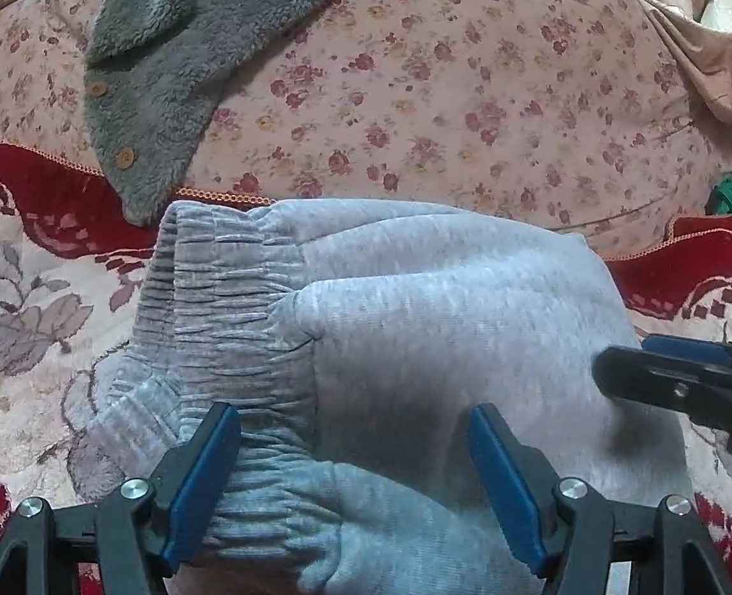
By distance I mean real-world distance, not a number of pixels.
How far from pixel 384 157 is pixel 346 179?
0.056 meters

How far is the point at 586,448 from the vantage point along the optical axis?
123 mm

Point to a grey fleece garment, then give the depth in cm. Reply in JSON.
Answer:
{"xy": [243, 4], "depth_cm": 37.3}

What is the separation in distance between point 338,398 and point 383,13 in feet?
1.698

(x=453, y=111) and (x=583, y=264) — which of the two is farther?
(x=453, y=111)

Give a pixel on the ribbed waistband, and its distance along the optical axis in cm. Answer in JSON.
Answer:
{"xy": [223, 310], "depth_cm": 12.4}

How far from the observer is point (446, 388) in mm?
123

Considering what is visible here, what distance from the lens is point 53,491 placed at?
157mm

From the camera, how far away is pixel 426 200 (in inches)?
19.02

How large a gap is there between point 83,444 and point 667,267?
2.500 ft

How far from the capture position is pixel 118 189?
400 millimetres

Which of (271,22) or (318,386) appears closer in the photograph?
(318,386)

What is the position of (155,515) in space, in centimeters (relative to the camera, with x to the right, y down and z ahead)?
(-4.3, 4.5, 6.3)

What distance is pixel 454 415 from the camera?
0.403 ft

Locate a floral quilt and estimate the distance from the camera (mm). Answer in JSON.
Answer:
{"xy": [485, 87], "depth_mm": 472}

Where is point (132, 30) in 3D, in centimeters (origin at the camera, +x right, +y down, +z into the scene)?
(-29.3, -34.3, 34.5)

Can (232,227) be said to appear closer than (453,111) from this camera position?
Yes

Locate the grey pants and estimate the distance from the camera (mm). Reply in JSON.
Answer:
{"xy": [421, 336], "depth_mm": 125}

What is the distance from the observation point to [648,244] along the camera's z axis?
21.42 inches

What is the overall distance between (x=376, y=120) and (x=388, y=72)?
0.072 metres

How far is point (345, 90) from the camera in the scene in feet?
1.481
